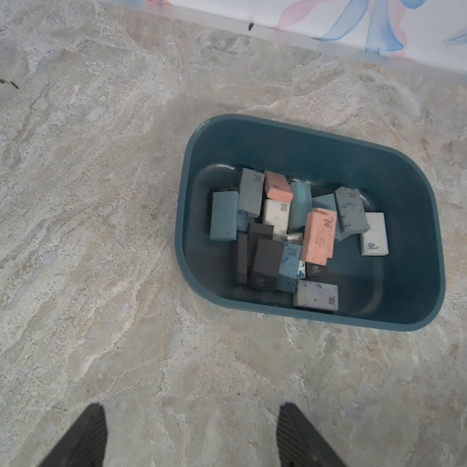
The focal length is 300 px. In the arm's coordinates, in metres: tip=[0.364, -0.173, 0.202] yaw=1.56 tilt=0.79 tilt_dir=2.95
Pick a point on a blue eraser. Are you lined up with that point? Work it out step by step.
Blue eraser: pixel (225, 200)
Spot straight below the gripper: (157, 368)
Gap right in the picture ≈ 0.057 m
Gap up in the picture ≈ 0.143 m
Picture right, in the arm's axes = (cos(yaw), sin(yaw)) = (cos(1.56), sin(1.56)) = (0.011, 1.000)
Picture up, in the arm's axes = (-sin(yaw), cos(yaw)) = (-1.000, 0.011)
Move = gap right × picture right + gap up × picture up = 0.057 × (0.011, 1.000) + 0.143 × (-1.000, 0.011) = (-0.142, 0.059) m
Target = tip + move = (0.364, -0.173) + (-0.142, 0.059) = (0.222, -0.114) m
Length of the move = √((-0.142)² + 0.059²) = 0.154 m
Lined up (within 0.02 m)? 0.154 ≥ 0.02, so no
